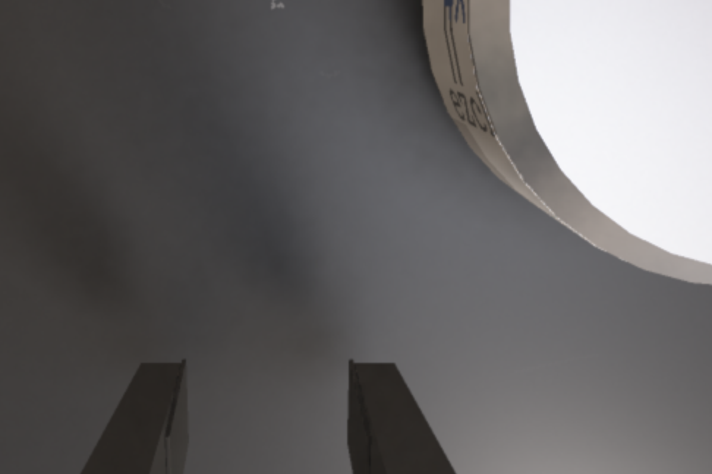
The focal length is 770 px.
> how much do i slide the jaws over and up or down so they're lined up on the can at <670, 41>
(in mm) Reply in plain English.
To point right at the can at <670, 41>, I need to shift 51 millimeters right and 61 millimeters up.
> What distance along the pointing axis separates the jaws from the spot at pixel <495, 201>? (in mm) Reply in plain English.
Looking down the gripper's axis, the fingertips are behind the spot at pixel <495, 201> by 18 millimeters.
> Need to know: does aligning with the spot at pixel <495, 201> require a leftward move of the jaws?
no
